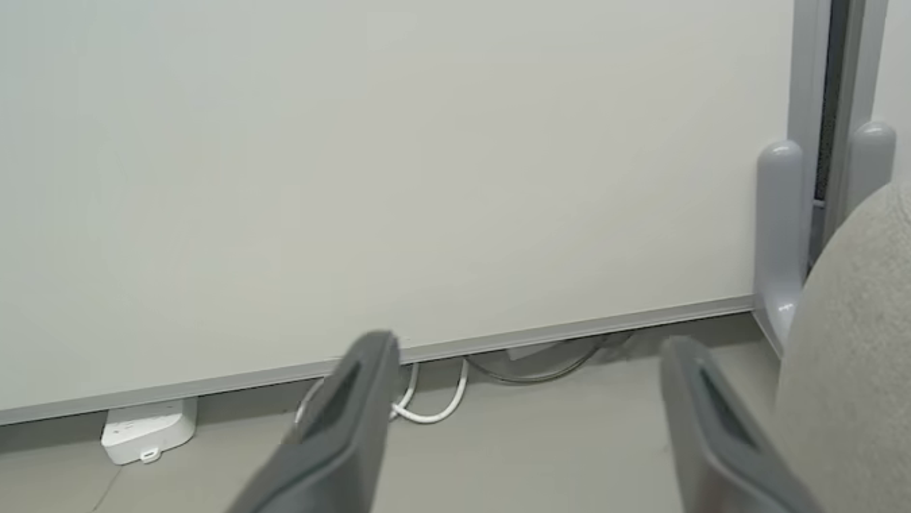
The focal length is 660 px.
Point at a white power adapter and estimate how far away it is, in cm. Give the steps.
Pixel: (146, 428)
Edge pixels: (101, 440), (194, 426)
Apparent span = sqrt((194 - 101)^2 + (440 - 426)^2) = 94 px
Physical span ≈ 10.0 cm
Distance from the camera = focal length * physical span / apparent span = 660 * 10.0 / 94 = 70.2 cm
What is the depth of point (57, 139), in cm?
54.7
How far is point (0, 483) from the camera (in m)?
0.751
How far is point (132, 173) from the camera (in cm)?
56.8
